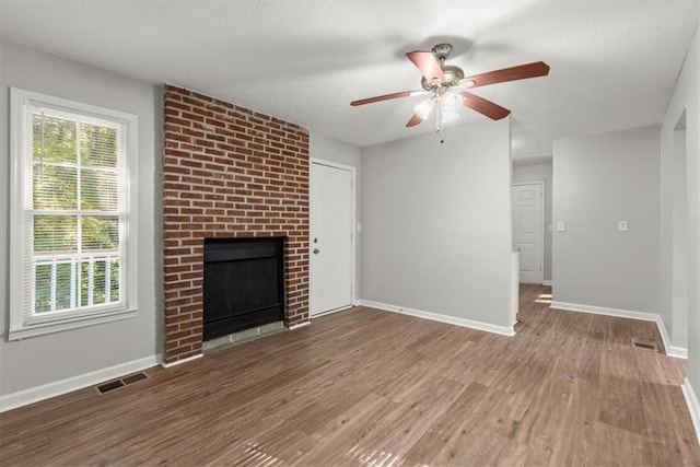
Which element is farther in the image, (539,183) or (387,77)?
(539,183)

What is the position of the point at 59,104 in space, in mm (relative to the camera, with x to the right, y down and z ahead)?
(-2049, -911, 2418)

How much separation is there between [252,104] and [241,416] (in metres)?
2.72

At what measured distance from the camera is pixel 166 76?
2736 millimetres

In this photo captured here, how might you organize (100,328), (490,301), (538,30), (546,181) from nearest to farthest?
(538,30), (100,328), (490,301), (546,181)

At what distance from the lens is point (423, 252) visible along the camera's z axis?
4449 mm

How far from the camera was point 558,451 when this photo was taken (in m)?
1.81

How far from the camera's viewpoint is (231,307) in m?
3.50

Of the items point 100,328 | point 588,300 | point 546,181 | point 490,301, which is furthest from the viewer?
point 546,181

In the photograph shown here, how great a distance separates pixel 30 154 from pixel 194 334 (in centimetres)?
180

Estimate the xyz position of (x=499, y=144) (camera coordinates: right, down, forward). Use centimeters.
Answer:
(163, -97, 374)

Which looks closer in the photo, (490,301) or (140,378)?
(140,378)

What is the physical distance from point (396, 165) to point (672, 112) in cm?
279

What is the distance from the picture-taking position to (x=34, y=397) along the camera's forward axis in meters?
2.31

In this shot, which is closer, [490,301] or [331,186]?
[490,301]

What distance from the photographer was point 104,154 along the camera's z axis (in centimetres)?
266

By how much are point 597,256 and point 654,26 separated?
10.8 feet

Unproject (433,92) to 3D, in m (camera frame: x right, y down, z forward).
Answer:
(0.58, -0.98, 2.37)

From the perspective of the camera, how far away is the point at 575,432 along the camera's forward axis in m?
1.97

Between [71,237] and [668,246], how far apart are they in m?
5.20

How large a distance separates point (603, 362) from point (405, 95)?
9.24ft

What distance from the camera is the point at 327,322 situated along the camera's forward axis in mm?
4234

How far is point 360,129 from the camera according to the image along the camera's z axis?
4.16m
